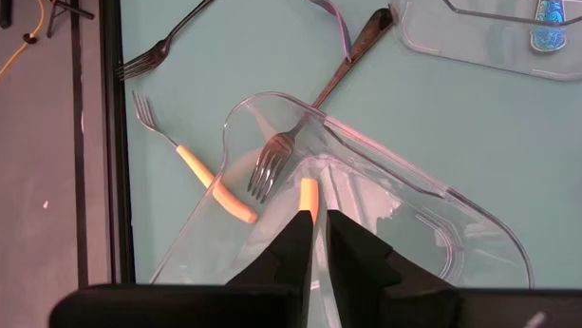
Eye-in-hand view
The distance between the camera and the orange-handled fork located at <309, 196> comes out to 25 cm.
Of the two, the spot at <240, 119> and the spot at <28, 177>, the one nearest the camera is the spot at <240, 119>.
The distance between the lens and the spot at <244, 107> is 30 cm.
In camera coordinates, the spot at <203, 91> has a depth of 33 cm.
Of the two, the spot at <39, 314> and the spot at <517, 97>, the one nearest the camera is the spot at <517, 97>.
Seen from the camera, the spot at <410, 200> lies at a depth of 24 cm.
The distance from the orange-handled fork located at <309, 196> to the spot at <517, 97> is 17 cm.
